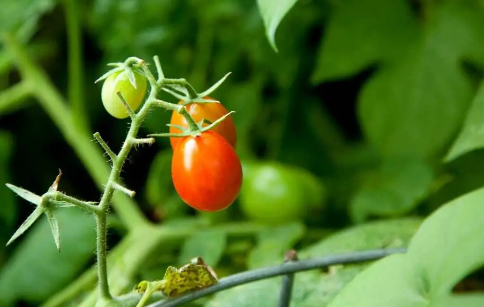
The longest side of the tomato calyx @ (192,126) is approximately 3.3 centimetres.
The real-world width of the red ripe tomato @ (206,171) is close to 2.6 centimetres.
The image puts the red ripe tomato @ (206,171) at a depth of 32.5 centimetres.
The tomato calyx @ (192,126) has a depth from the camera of 32.1 centimetres.
